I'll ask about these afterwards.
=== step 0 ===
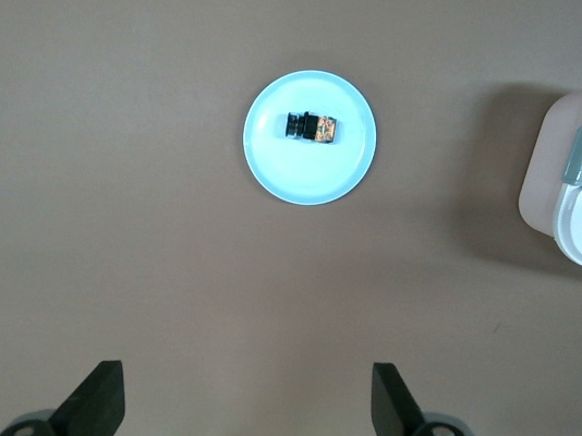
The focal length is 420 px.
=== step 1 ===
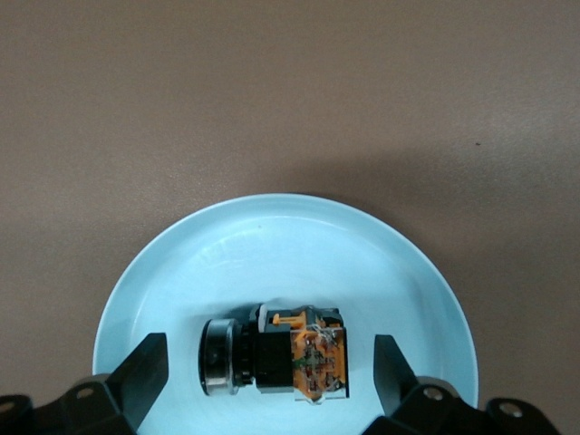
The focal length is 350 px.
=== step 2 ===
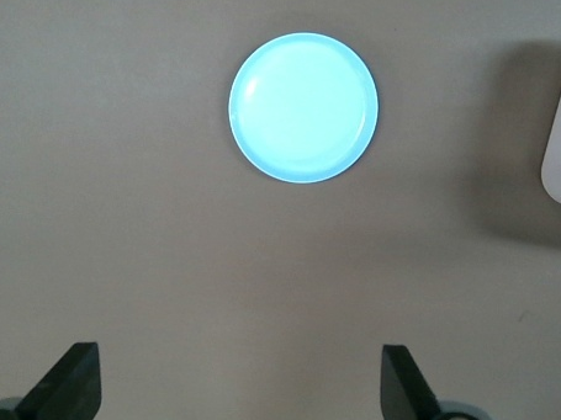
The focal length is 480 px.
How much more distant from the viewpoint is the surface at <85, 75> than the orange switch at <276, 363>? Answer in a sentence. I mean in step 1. Depth-wise, the surface at <85, 75> exceeds the orange switch at <276, 363> by 2.7 centimeters.
